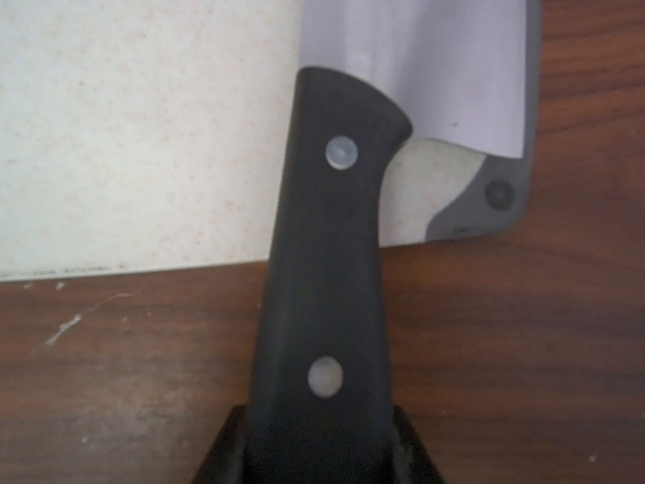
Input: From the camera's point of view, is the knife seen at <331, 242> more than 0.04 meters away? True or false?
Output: True
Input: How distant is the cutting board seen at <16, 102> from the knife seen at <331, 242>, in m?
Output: 0.101 meters
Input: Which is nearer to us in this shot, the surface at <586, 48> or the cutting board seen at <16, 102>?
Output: The cutting board seen at <16, 102>
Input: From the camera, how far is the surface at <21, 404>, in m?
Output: 0.094 meters
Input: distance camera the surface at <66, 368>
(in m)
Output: 0.096 meters
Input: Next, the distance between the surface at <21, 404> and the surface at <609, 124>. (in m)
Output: 0.198 meters
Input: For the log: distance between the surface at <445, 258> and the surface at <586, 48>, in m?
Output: 0.083 meters
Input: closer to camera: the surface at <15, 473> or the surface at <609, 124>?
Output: The surface at <15, 473>
